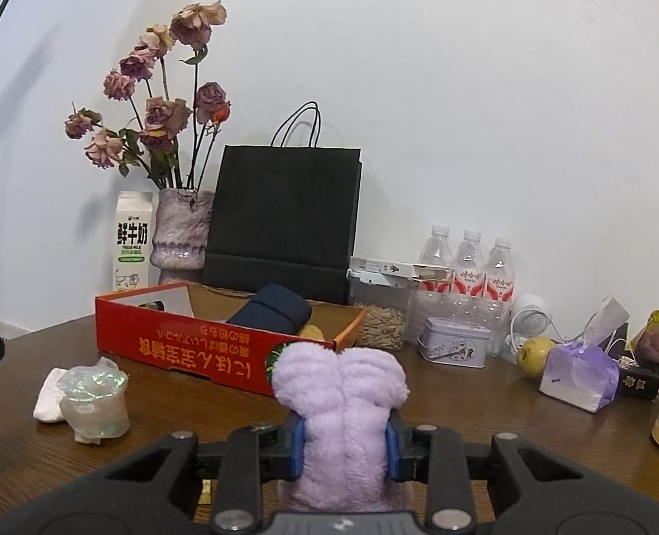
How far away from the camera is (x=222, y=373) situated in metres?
0.374

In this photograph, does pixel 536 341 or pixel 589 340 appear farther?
pixel 536 341

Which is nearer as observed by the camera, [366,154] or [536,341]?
[536,341]

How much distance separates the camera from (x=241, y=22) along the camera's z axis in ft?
2.390

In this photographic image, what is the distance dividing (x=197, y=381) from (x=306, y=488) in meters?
0.316

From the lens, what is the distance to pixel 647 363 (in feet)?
1.749

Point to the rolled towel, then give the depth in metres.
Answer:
(341, 413), 0.115 metres

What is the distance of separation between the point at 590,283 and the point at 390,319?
45.7cm

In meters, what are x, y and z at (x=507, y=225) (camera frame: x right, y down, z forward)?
(0.347, -0.092, 0.669)

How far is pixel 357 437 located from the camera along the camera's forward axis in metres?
0.108

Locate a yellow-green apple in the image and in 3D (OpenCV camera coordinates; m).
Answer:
(535, 356), at (0.318, 0.127, 0.494)

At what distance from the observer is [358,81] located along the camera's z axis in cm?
69.8

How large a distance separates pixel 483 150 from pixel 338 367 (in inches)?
26.53

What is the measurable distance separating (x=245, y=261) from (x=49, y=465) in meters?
0.474

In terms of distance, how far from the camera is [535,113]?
2.124ft

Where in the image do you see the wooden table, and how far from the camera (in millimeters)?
[485,403], 401 millimeters

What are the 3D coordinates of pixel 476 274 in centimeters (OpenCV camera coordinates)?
(26.7, 0.7, 64.0)

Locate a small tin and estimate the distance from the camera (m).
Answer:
[453,346], 0.555 m

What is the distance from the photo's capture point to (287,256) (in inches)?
24.15

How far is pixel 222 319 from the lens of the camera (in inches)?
24.38

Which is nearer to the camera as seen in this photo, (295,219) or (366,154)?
(295,219)
